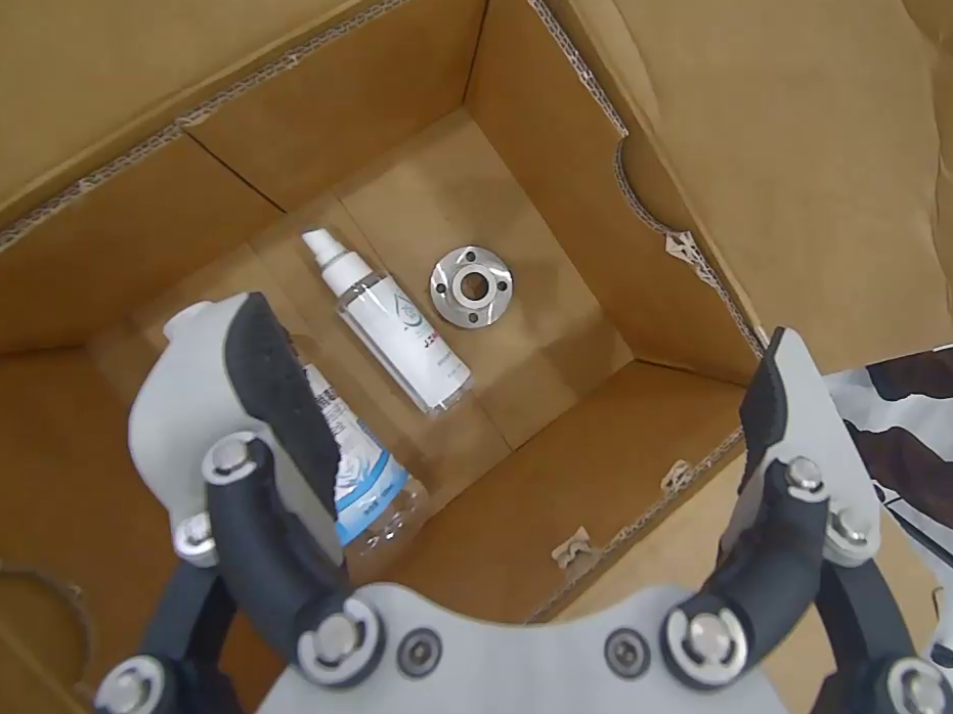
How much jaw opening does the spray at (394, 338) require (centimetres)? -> The spray at (394, 338): about 3.8 centimetres.
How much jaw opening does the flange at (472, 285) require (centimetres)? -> The flange at (472, 285): about 5.6 centimetres.
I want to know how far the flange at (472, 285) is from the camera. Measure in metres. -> Its depth is about 0.335 metres.
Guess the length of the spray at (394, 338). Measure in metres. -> It comes to about 0.136 metres.
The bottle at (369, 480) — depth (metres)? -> The bottle at (369, 480) sits about 0.270 metres away.
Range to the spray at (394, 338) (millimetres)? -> 298 millimetres or so.
